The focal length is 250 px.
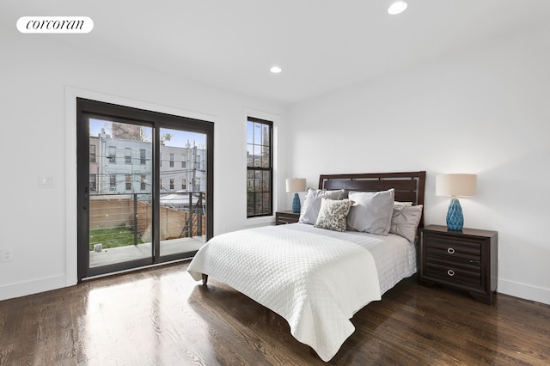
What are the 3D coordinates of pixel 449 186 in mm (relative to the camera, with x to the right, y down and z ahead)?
(1787, 40, 2613)

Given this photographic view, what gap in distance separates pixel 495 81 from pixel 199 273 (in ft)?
12.3

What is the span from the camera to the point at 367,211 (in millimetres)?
2891

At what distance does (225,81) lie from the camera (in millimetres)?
3742

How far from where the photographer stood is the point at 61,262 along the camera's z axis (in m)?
2.74

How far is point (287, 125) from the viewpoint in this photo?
16.2 ft

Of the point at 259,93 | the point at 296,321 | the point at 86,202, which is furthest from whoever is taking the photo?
the point at 259,93

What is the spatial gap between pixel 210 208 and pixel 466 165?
11.1ft

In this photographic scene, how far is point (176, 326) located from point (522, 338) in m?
2.58

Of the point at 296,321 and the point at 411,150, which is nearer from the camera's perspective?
the point at 296,321

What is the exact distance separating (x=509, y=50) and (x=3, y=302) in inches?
217

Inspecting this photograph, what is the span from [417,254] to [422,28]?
2.39m

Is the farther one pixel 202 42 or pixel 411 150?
pixel 411 150

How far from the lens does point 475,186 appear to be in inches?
102

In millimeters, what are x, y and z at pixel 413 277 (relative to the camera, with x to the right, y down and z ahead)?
(1668, 1141, 3059)

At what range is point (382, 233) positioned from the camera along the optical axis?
277 cm

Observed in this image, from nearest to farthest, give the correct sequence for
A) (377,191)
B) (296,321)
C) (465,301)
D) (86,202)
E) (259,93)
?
(296,321) → (465,301) → (86,202) → (377,191) → (259,93)

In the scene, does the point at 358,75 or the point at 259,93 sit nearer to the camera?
the point at 358,75

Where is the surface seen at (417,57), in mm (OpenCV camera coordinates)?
(1714, -1506, 3066)

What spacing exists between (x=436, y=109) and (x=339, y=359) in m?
2.93

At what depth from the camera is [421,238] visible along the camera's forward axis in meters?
2.81

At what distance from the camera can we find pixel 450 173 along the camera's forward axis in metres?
2.95

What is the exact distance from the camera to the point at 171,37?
8.63ft
